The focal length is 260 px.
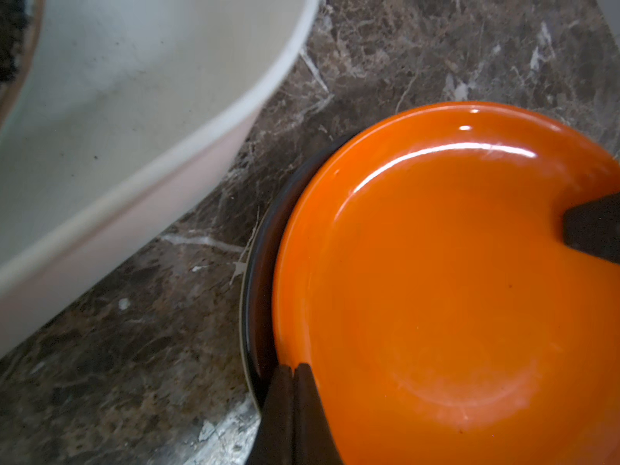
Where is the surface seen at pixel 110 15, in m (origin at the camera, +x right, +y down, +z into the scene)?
(-0.079, -0.080, 0.097)

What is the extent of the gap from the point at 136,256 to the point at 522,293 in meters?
0.17

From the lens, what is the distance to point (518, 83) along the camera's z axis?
199 millimetres

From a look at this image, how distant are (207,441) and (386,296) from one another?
9.3cm

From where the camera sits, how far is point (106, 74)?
9.4 cm

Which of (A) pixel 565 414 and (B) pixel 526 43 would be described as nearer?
(A) pixel 565 414

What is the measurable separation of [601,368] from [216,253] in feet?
0.54

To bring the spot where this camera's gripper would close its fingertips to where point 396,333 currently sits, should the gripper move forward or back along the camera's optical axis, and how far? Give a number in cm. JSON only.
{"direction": "forward", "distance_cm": 1.9}

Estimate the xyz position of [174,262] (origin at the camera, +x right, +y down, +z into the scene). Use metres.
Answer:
(-0.056, 0.012, 0.104)

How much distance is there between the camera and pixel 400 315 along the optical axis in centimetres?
11.4

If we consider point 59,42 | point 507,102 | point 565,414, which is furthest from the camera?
point 507,102

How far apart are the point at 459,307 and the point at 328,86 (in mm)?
119

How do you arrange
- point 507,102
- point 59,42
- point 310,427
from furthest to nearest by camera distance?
point 507,102 > point 59,42 > point 310,427

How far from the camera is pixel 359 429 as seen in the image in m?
0.10

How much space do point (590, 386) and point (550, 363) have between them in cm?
1.4

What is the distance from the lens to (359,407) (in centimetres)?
10.4

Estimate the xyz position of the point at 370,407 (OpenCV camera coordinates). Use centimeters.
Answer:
(2.3, 6.5, 10.5)

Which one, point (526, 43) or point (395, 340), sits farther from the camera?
point (526, 43)

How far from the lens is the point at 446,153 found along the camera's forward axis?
11.9 centimetres

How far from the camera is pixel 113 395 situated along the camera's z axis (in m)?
0.09

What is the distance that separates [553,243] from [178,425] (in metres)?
0.17

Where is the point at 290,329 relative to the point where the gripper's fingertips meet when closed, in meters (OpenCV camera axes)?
(0.000, -0.016, 0.004)

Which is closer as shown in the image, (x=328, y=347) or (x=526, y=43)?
(x=328, y=347)

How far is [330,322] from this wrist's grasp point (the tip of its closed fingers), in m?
0.03

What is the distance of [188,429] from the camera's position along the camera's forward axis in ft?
0.33

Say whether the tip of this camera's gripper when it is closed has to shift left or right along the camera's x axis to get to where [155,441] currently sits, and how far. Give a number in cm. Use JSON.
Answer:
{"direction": "left", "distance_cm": 5.2}

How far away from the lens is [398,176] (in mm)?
117
